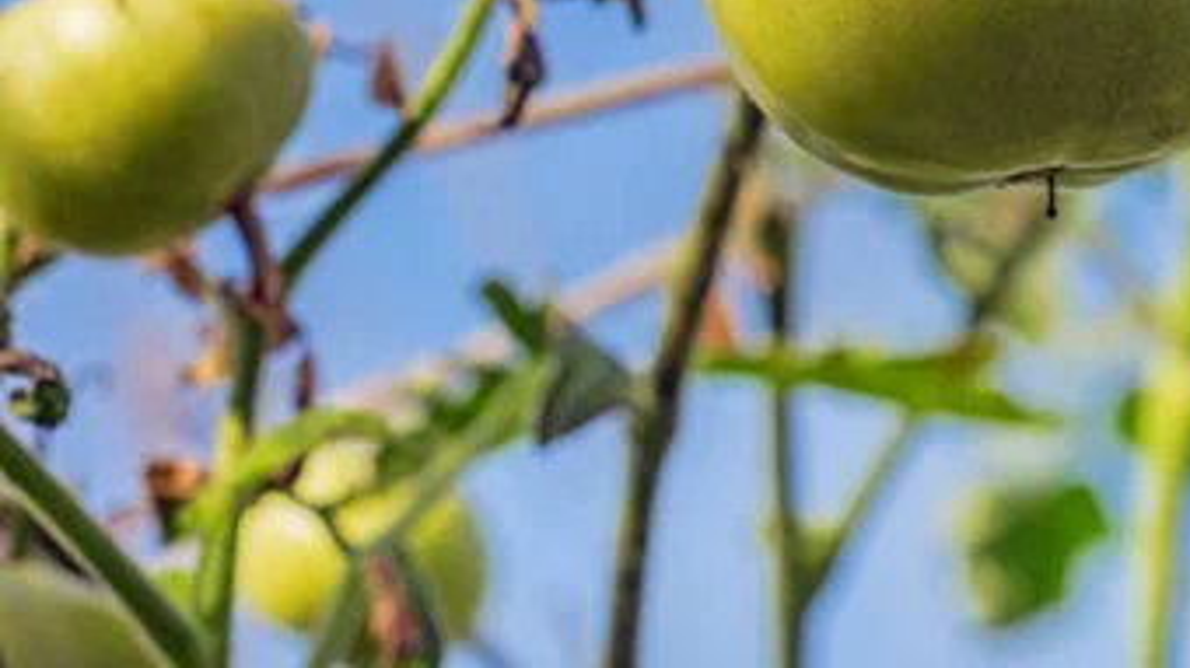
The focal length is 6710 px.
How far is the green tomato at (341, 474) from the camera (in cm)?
100.4
